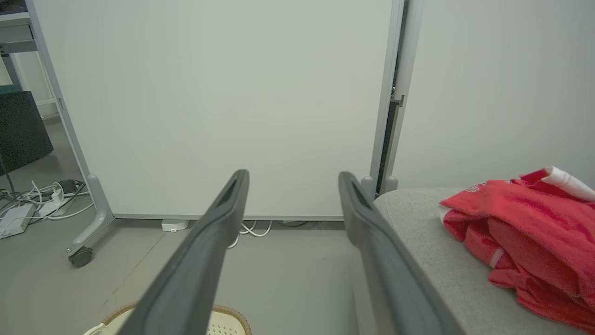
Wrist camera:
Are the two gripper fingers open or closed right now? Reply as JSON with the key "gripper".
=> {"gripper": "open"}
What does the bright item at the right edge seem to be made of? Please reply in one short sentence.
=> It seems to be made of fabric.
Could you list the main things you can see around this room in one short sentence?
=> I can see white panels in metal frames, a caster wheel, white cables on the floor, a grey padded surface, a red bundle and part of a round-edged woven-looking object.
How far off is the point at (295,239) from whoever took this picture? Use millimeters. Digits only.
=> 836
Compare the depth of the point at (449,235) and the point at (388,61). Which is farther?
=> point at (388,61)
